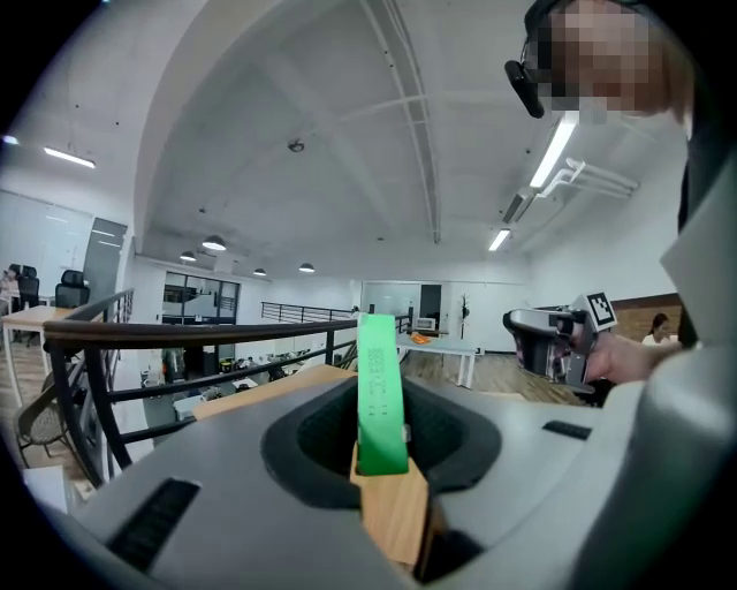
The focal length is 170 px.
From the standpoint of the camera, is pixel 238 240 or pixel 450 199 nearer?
pixel 450 199

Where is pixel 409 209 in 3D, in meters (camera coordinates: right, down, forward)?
(0.878, -2.042, 3.924)

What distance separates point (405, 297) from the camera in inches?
251.64

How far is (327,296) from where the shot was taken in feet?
22.03

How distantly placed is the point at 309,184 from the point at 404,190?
1986 millimetres

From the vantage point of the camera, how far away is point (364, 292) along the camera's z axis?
7.05 metres

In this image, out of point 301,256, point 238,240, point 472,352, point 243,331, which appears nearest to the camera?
point 243,331

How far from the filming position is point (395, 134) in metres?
1.96

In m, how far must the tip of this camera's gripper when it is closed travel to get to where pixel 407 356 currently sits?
4.51

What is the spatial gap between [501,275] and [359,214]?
4.58 meters

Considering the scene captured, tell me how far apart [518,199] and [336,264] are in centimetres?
584.5

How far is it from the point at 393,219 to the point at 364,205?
96.7 centimetres

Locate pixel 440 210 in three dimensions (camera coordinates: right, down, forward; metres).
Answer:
(1.574, -1.945, 3.694)

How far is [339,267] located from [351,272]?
0.57 metres

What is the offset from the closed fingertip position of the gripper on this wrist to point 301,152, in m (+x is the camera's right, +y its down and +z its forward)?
(-1.205, -2.401, 2.198)

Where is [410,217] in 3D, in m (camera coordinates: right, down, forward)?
(0.983, -2.003, 4.298)

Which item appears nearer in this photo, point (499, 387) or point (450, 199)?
point (499, 387)

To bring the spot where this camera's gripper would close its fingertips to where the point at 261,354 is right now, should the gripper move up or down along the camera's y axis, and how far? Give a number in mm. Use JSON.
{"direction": "down", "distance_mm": 2849}

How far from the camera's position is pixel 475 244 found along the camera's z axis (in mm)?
5030

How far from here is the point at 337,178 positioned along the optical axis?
2.98m

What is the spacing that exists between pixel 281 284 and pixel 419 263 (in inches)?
238.47

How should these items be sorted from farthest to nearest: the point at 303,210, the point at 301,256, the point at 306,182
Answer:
the point at 301,256, the point at 303,210, the point at 306,182

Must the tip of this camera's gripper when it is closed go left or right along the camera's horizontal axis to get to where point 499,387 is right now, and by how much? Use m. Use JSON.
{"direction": "right", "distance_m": 2.086}

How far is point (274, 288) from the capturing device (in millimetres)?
7618

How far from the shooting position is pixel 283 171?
8.801 feet

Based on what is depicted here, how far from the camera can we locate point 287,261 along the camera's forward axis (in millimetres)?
7105
